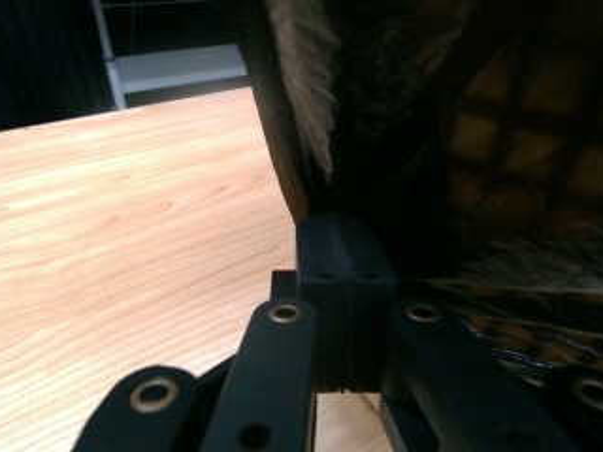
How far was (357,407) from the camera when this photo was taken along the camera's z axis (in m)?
0.196

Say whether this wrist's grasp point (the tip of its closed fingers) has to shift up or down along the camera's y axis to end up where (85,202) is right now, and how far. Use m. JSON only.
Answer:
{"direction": "up", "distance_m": 0.027}

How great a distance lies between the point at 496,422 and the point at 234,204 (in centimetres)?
29.2

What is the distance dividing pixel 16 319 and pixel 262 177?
0.690ft

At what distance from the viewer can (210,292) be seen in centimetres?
25.1

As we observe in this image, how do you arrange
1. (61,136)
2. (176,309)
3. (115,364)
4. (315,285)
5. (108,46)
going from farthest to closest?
(108,46) > (61,136) > (176,309) > (115,364) > (315,285)

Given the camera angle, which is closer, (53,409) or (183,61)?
(53,409)

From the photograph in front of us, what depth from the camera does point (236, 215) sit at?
0.317m

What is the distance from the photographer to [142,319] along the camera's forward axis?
0.764 feet

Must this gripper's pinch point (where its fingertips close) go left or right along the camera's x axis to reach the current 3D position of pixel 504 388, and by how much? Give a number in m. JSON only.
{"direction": "right", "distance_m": 0.021}

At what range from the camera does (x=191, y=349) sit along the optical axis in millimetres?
218

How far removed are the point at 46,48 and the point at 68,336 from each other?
1805 millimetres

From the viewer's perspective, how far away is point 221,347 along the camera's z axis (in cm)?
21.9

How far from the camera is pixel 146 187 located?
347 millimetres

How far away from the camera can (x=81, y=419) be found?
0.608 feet

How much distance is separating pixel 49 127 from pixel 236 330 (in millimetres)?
364

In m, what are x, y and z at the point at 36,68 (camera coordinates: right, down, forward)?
(-1.082, -0.643, 1.625)

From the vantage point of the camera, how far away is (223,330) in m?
0.229

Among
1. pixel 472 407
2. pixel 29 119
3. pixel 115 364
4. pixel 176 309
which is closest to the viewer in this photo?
pixel 472 407

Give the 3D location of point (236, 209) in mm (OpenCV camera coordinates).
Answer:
(-52, -13, 323)

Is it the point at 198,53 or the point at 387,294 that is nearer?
the point at 387,294

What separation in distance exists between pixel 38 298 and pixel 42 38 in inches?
69.45

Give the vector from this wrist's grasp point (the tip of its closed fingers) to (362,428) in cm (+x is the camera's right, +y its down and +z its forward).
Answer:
(2.2, 8.5, 7.4)

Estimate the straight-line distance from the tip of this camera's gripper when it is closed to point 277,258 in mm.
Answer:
166

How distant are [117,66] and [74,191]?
152.6 cm

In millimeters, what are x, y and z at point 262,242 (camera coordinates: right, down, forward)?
(-28, 11, 292)

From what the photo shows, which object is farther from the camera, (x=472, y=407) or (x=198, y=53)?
(x=198, y=53)
